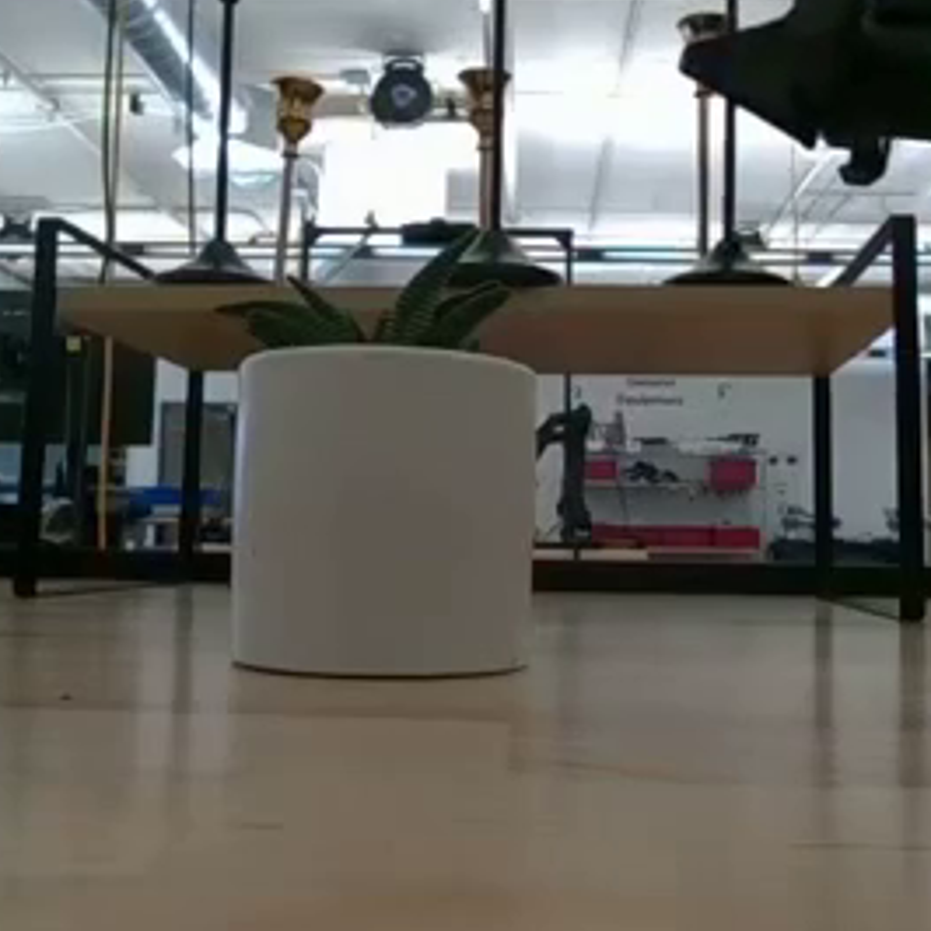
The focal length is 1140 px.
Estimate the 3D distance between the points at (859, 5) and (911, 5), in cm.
6.0
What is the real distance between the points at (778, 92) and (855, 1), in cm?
7.7
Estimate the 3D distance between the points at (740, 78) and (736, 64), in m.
0.009
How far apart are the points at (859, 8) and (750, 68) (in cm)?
8.8
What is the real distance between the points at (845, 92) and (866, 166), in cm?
6.4
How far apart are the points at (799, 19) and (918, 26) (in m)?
0.08
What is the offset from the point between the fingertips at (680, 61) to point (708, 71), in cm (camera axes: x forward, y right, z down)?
-1.8, 1.1, 1.1
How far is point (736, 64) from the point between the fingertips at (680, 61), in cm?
3.8
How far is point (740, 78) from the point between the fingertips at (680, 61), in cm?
4.3
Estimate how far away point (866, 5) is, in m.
0.48
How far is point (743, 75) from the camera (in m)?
0.55
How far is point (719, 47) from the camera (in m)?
0.56
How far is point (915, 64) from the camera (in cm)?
50.9
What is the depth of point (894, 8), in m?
0.52
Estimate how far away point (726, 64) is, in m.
0.56
